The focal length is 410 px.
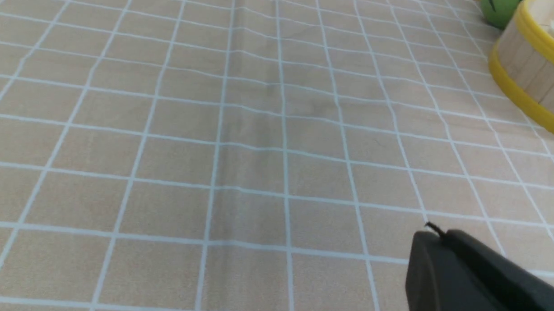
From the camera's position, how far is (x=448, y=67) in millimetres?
440

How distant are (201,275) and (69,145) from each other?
11.9cm

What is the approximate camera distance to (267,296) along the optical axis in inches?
8.39

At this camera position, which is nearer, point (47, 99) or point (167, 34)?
point (47, 99)

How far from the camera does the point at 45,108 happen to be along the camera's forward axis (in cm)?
27.2

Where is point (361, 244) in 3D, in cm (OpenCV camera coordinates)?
(5.2, 5.5, 25.0)

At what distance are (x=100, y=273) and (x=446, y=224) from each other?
0.709ft

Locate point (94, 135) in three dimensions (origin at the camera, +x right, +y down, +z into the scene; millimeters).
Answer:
(-117, -13, 265)

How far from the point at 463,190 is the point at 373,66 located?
15.9cm

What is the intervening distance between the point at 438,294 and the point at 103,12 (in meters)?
0.37

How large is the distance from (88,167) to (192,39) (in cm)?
17.1

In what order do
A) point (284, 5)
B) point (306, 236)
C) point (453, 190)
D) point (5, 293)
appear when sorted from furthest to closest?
point (284, 5) > point (453, 190) > point (306, 236) > point (5, 293)

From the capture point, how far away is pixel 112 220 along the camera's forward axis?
0.735 ft

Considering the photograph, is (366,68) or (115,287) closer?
(115,287)

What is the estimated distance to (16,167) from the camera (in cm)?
23.5

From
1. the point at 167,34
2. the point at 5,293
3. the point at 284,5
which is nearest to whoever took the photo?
the point at 5,293

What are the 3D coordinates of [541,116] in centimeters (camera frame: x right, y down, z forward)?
(25.2, -3.7, 38.8)

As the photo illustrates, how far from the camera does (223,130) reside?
295 mm

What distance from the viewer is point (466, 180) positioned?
0.32m

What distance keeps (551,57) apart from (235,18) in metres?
0.29

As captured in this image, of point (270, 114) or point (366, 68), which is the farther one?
point (366, 68)

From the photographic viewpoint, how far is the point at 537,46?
0.37m

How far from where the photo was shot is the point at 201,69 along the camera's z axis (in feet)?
1.11
